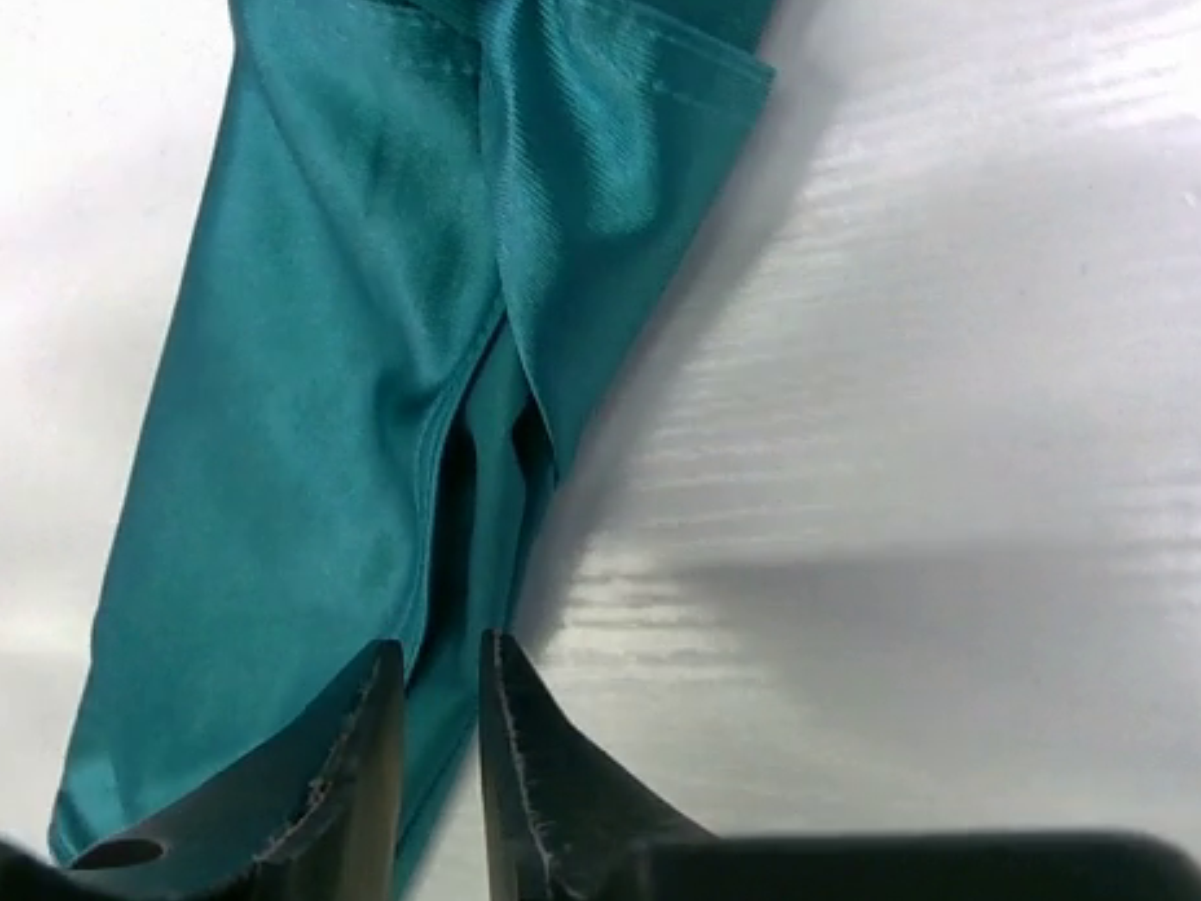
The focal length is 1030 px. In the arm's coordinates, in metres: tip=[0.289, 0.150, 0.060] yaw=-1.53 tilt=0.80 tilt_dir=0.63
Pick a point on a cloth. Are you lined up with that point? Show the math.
Cloth: pixel (490, 107)
Spot straight below the gripper: (554, 593)
Error right in the image ≈ -0.002 m
Error up in the image ≈ 0.079 m
Image right, in the arm's axes = (cos(yaw), sin(yaw)) = (cos(-1.53), sin(-1.53)) = (0.041, -0.999)
Image up, in the arm's axes = (-sin(yaw), cos(yaw)) = (0.999, 0.041)
Move = error right × image right + error up × image up = -0.002 × (0.041, -0.999) + 0.079 × (0.999, 0.041) = (0.079, 0.005) m
Target = tip + move = (0.289, 0.150) + (0.079, 0.005) = (0.368, 0.155) m
Distance to move = √(0.079² + 0.005²) = 0.079 m
Lined up (within 0.02 m)? 0.079 ≥ 0.02, so no
